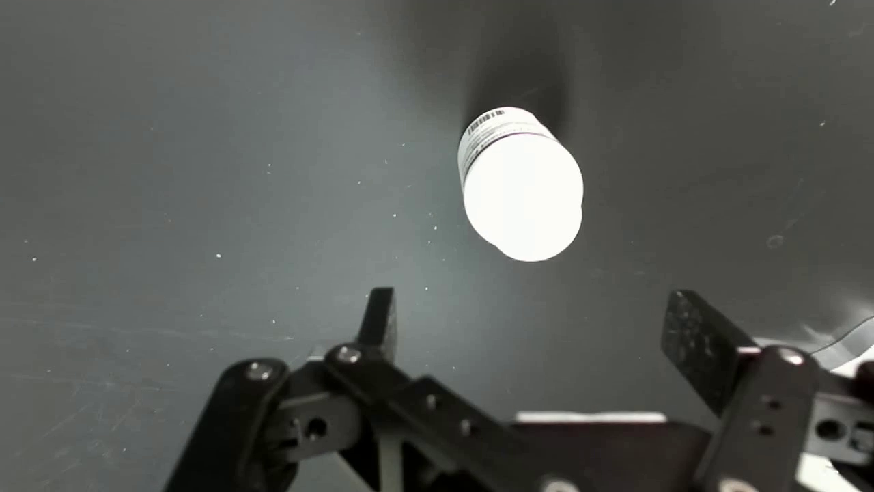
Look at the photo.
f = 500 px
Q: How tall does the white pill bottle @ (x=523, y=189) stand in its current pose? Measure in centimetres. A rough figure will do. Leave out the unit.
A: 10
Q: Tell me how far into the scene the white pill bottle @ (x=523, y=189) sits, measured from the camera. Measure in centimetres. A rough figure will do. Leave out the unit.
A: 21
